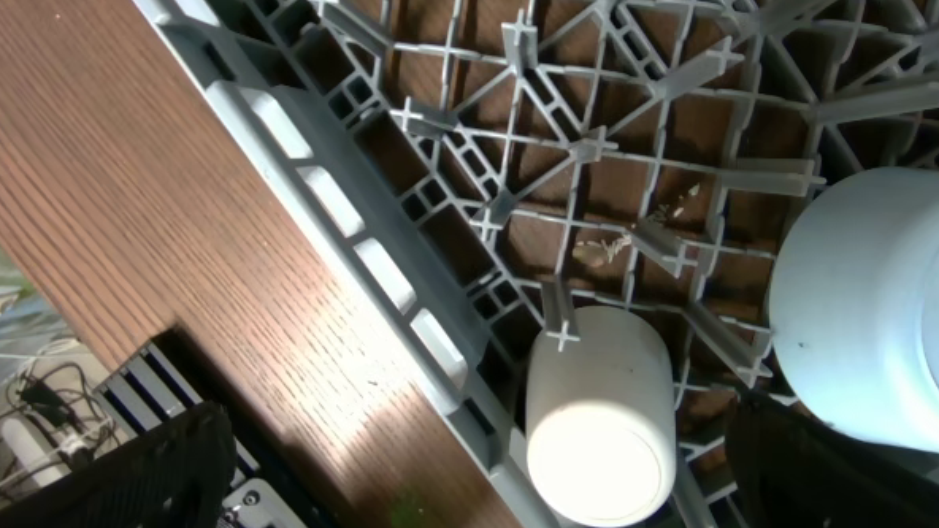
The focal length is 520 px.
Question: Determine if the end effector, advanced 30 centimetres along its pointing direction, would still be short of the grey dish rack @ (243, 19).
Answer: no

Question: Which way is the grey dish rack @ (243, 19) from the fingertips, left or right, and how far?
Answer: 11.9 centimetres to the left

Question: From the end effector's own viewpoint, up or down to point at the grey dish rack @ (243, 19)?
Answer: up

